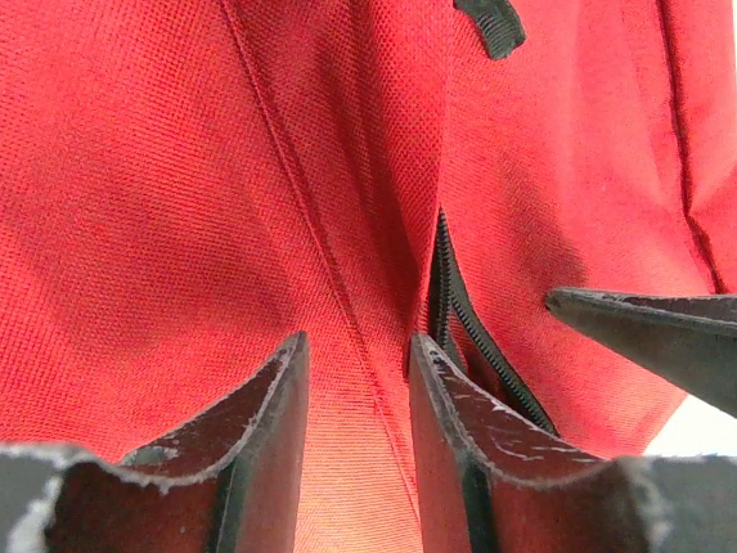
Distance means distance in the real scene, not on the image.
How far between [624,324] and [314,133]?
106 millimetres

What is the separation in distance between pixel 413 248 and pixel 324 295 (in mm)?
26

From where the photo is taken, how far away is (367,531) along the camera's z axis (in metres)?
0.17

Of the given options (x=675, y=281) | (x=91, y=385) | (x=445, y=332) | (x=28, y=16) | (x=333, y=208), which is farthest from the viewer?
(x=675, y=281)

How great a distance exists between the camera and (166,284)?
12.2cm

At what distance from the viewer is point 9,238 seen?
0.331 ft

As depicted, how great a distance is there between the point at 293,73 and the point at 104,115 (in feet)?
0.14

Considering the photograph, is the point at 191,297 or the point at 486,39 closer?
the point at 191,297

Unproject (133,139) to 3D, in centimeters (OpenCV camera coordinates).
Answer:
(-4.7, -2.7, 11.0)

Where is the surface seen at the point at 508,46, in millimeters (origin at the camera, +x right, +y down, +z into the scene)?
(38, -63, 152)

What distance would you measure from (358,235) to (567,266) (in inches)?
3.59

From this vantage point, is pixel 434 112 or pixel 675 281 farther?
pixel 675 281

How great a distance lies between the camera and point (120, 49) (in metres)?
0.10

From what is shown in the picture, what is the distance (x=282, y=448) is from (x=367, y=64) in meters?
0.09

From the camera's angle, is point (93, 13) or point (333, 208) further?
point (333, 208)

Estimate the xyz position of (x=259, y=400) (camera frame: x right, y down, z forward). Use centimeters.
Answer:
(-1.9, 2.1, 9.6)

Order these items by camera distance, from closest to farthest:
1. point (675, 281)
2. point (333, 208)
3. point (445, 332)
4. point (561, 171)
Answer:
point (333, 208) < point (445, 332) < point (561, 171) < point (675, 281)

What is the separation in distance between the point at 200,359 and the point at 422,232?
0.209 feet

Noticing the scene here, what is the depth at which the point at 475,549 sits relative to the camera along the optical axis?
0.198ft

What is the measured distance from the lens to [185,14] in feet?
0.36

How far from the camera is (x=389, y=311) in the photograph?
15.5 centimetres

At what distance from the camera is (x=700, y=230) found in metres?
0.28

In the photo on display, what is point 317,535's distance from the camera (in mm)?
160
